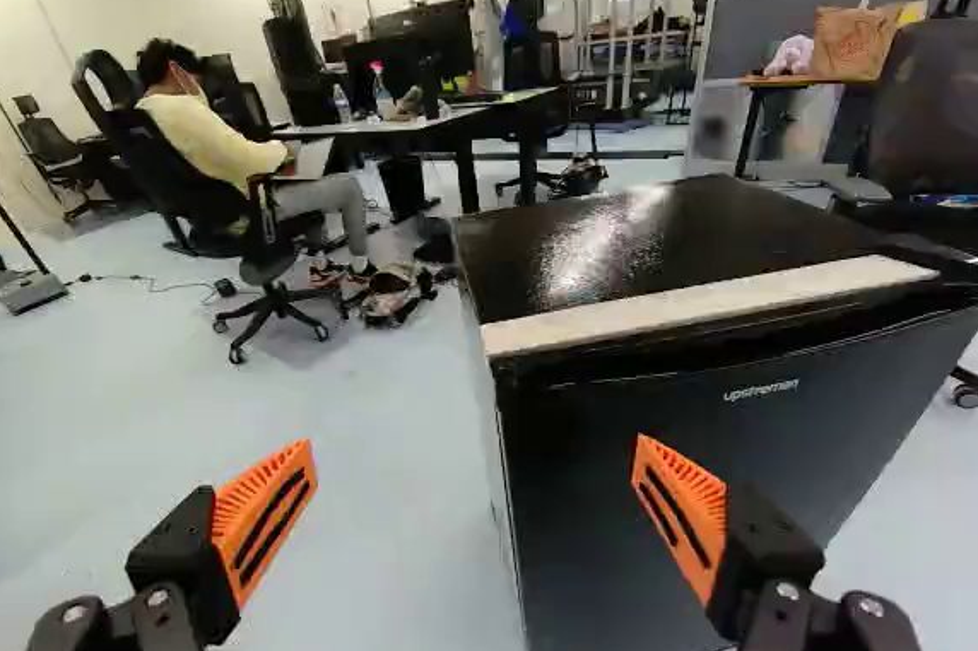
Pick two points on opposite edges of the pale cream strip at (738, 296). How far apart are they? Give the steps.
Physical size ≈ 41.7 cm
Endpoints: (483, 342), (915, 265)
Apparent size = sqrt((915 - 483)^2 + (342 - 265)^2) = 439 px
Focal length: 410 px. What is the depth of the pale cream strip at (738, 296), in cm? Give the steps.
Depth = focal length * physical size / apparent size = 410 * 41.7 / 439 = 38.9 cm
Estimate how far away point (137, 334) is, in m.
2.23
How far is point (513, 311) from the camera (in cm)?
39.6
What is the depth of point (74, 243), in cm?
403.8
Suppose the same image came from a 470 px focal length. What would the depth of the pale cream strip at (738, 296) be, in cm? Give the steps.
Depth = focal length * physical size / apparent size = 470 * 41.7 / 439 = 44.6 cm
